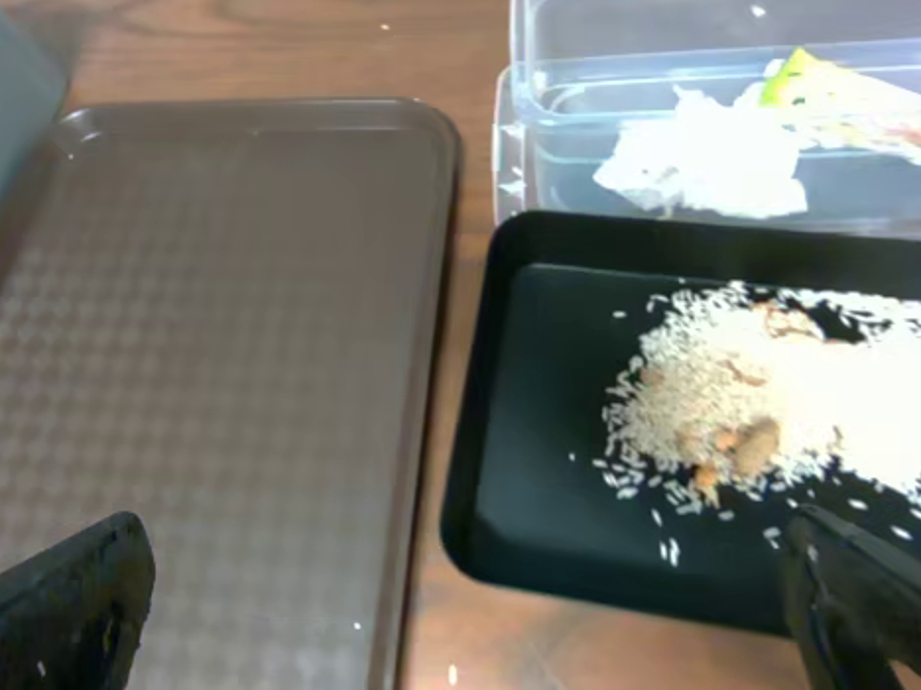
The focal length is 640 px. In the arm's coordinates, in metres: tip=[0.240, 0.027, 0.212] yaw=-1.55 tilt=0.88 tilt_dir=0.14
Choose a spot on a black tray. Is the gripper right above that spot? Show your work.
Black tray: at (544, 533)
Where the gripper would land: (517, 613)
Gap right in the picture ≈ 0.014 m
Gap up in the picture ≈ 0.035 m
Picture right, in the arm's axes = (cos(yaw), sin(yaw)) = (cos(-1.55), sin(-1.55)) = (0.021, -1.000)
Picture up, in the arm's axes = (-sin(yaw), cos(yaw)) = (1.000, 0.021)
Move = gap right · picture right + gap up · picture up = 0.014 · (0.021, -1.000) + 0.035 · (1.000, 0.021) = (0.035, -0.013) m
Target = tip + move = (0.240, 0.027) + (0.035, -0.013) = (0.275, 0.014) m
Distance to move = √(0.035² + (-0.013)²) = 0.037 m
Lined up (within 0.02 m)? 0.037 ≥ 0.02, so no
